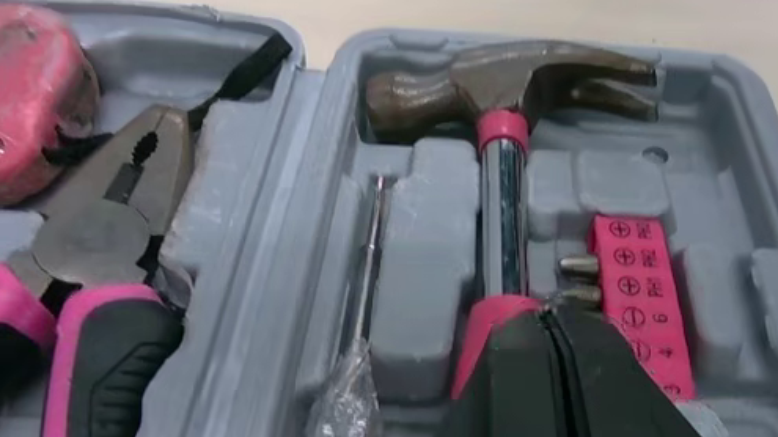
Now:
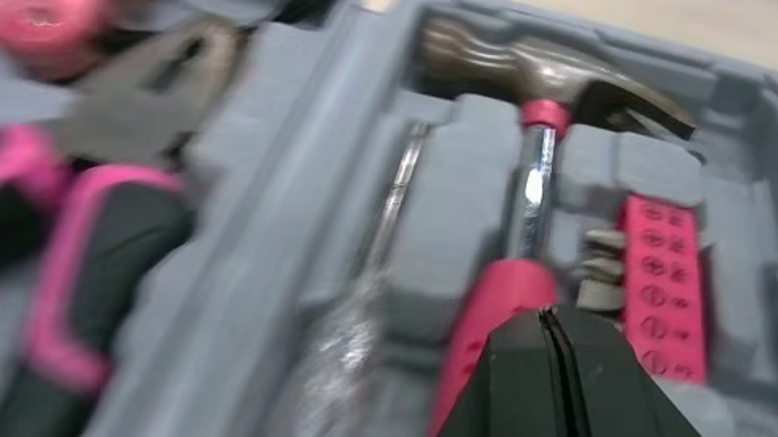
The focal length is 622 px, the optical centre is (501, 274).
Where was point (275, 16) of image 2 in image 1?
[223, 93]
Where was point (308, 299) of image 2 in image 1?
[304, 385]
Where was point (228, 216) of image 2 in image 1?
[213, 314]
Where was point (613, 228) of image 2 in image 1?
[585, 253]
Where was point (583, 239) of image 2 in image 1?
[558, 269]
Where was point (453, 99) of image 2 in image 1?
[412, 145]
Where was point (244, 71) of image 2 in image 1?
[202, 159]
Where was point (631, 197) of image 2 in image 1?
[597, 217]
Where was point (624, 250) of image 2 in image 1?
[599, 274]
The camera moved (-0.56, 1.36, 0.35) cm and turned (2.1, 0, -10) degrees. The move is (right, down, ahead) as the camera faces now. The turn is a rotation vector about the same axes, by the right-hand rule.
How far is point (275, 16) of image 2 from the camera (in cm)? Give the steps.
In image 1: (223, 93)
Lens distortion: small
Corrected for the turn = (223, 93) rotated by (-2.1, 0, 10) degrees = (259, 73)
Parallax in y = 73 - 16 = 57 px
Pixels from centre = 73 - 274 = -201 px
Depth = (focal length · move down - pixels from centre · move ahead) / parallax = (622 · 1.36 - (-201) · 0.35) / 57 = (845.92 - (-70.35)) / 57 = 916.27 / 57 = 16.1 cm
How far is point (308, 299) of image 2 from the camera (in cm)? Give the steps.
In image 1: (304, 385)
Lens distortion: small
Corrected for the turn = (304, 385) rotated by (-2.1, 0, 10) degrees = (284, 372)
Parallax in y = 372 - 299 = 73 px
Pixels from centre = 372 - 274 = 98 px
Depth = (focal length · move down - pixels from centre · move ahead) / parallax = (622 · 1.36 - 98 · 0.35) / 73 = (845.92 - 34.3) / 73 = 811.62 / 73 = 11.1 cm
